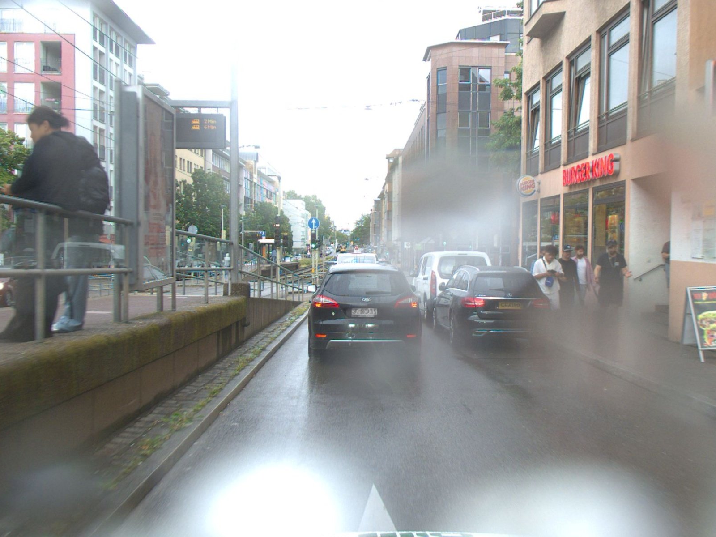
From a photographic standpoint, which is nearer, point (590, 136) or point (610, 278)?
point (610, 278)

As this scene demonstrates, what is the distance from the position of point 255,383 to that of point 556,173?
45.9 feet

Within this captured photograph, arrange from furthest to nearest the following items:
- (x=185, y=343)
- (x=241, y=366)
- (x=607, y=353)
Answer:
(x=607, y=353) → (x=241, y=366) → (x=185, y=343)

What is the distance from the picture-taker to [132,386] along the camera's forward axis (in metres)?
6.38

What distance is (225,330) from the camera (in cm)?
1063

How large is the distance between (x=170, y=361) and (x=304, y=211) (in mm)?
29890

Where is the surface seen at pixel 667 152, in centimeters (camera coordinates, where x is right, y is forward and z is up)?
(567, 1307, 202)

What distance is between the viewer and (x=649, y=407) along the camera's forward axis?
7.86 metres

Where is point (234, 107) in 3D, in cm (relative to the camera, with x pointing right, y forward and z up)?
(-210, 1231, 260)

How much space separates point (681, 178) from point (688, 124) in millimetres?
904

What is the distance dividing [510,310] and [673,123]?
4525 mm

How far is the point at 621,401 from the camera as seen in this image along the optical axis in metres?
8.12

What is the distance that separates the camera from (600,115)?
673 inches

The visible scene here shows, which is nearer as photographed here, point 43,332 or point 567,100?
point 43,332

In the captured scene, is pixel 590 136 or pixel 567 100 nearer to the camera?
pixel 590 136

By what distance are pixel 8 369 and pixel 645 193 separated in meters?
13.5

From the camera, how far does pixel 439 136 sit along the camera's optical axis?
201 ft

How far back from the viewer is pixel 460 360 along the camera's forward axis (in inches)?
496

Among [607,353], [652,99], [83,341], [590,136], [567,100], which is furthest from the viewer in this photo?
[567,100]

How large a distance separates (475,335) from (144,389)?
7144mm

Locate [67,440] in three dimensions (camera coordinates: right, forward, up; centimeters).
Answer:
(-196, 493, -111)

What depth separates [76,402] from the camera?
503 centimetres

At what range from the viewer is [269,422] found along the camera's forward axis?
7.05 meters
